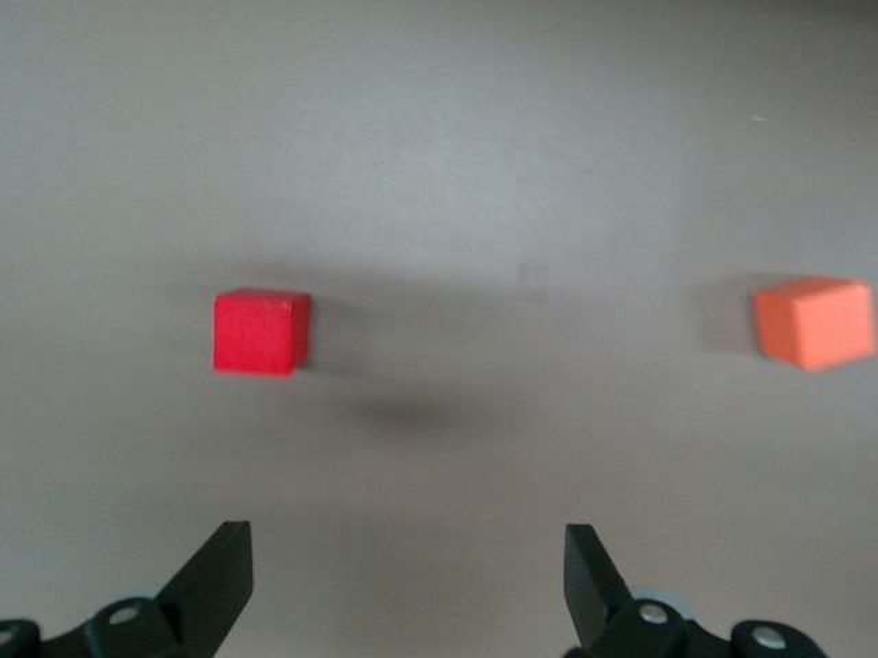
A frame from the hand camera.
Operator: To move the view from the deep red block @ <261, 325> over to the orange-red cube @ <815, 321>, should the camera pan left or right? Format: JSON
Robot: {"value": "right"}
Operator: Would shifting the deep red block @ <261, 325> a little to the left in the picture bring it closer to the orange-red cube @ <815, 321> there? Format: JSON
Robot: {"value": "no"}
